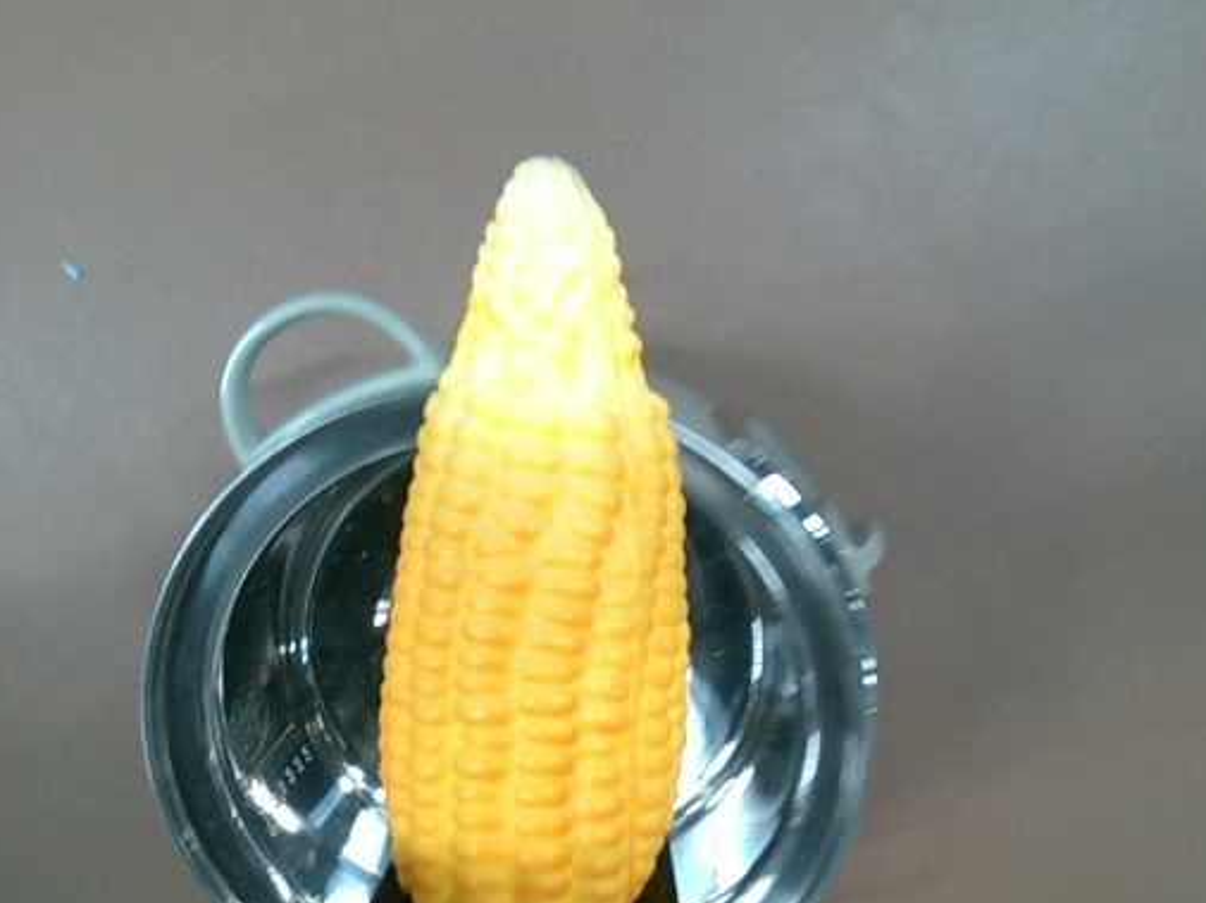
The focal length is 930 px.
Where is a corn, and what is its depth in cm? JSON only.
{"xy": [535, 656], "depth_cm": 12.1}
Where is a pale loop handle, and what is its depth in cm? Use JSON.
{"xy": [322, 303], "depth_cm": 39.2}
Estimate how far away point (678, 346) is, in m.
0.392
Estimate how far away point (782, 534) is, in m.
0.274
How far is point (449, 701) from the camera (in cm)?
12.5
